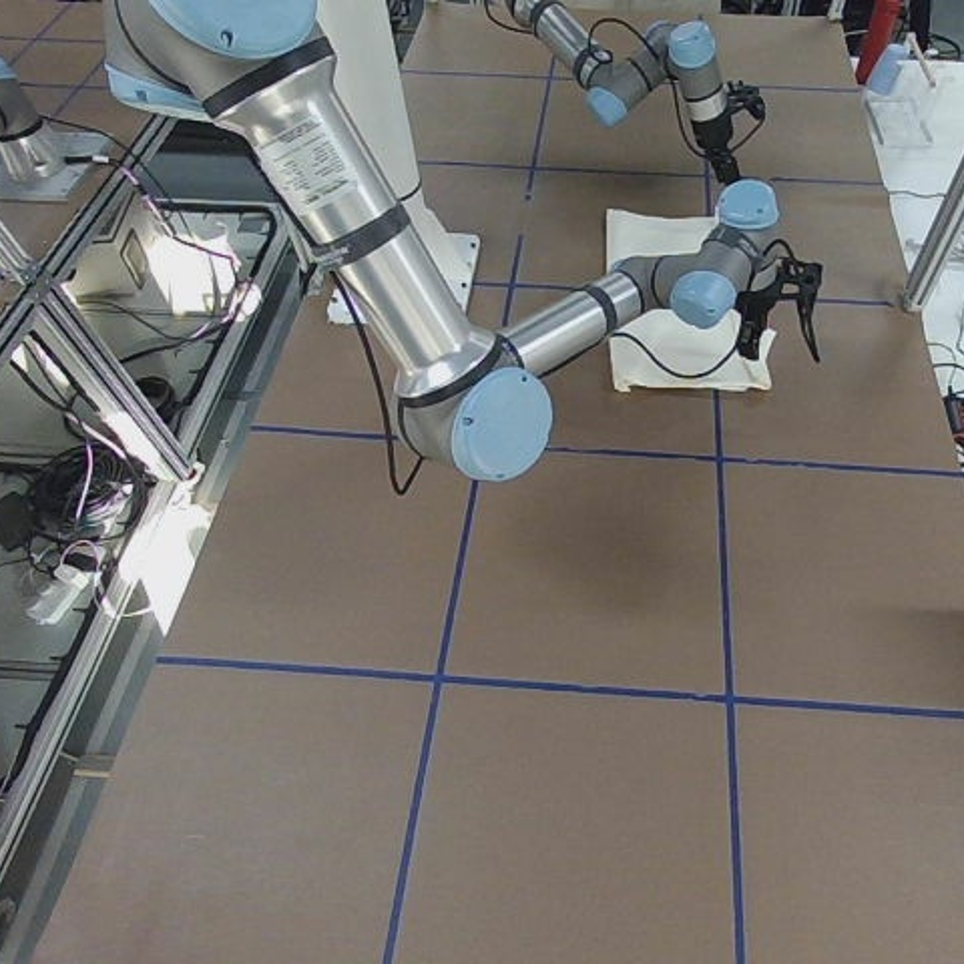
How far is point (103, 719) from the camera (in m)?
1.804
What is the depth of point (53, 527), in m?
1.954
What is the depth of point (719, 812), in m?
0.922
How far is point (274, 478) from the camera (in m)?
1.203
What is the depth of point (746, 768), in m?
0.954
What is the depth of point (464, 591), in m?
1.096
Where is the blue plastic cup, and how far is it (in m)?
(882, 79), 1.969 m
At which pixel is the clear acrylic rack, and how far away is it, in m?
(904, 117), 1.975 m
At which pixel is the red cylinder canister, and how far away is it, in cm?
(880, 29), 200.6 cm
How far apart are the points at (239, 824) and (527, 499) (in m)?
0.582
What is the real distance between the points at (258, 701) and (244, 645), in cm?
8.7
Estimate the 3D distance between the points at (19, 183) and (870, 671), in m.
2.037
